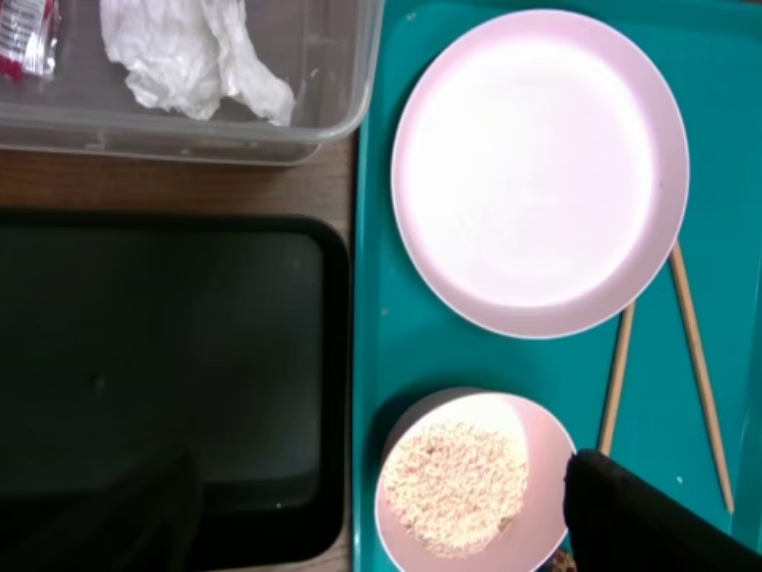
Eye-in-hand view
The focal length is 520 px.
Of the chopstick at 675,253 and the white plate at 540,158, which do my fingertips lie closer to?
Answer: white plate
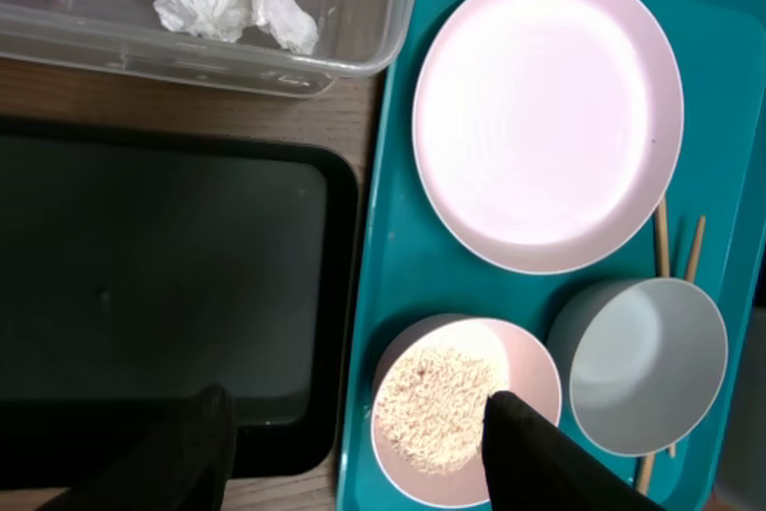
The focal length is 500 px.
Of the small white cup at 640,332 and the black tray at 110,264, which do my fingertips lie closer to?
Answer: black tray
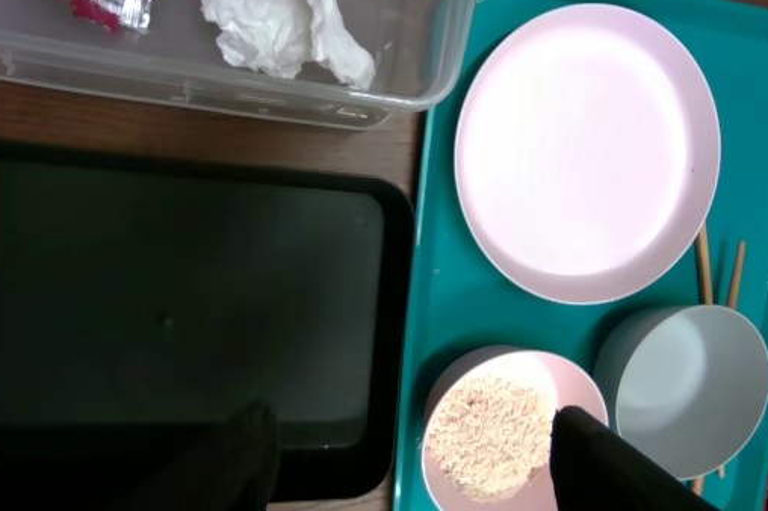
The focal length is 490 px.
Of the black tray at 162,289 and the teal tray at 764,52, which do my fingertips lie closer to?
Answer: black tray
